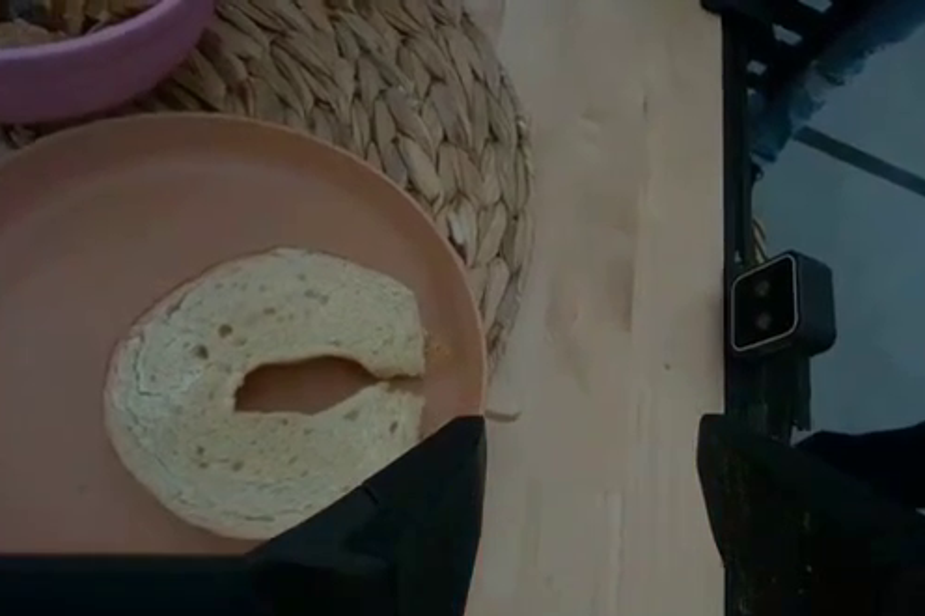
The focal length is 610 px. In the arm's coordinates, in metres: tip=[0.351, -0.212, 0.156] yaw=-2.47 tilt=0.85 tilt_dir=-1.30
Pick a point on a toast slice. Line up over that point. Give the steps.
Toast slice: at (265, 411)
Going straight down, the gripper lands at: (418, 534)
Offset right in the image ≈ -0.061 m
Offset up in the image ≈ 0.034 m
Image right, in the arm's axes = (cos(yaw), sin(yaw)) = (cos(-2.47), sin(-2.47)) = (-0.783, -0.622)
Image up, in the arm's axes = (-sin(yaw), cos(yaw)) = (0.622, -0.783)
Move = offset right × image right + offset up × image up = -0.061 × (-0.783, -0.622) + 0.034 × (0.622, -0.783) = (0.069, 0.011) m
Goal = tip + move = (0.351, -0.212) + (0.069, 0.011) = (0.420, -0.201) m
Distance to move = √(0.069² + 0.011²) = 0.070 m
Lined up to begin with (within 0.02 m)? 0.070 ≥ 0.02, so no
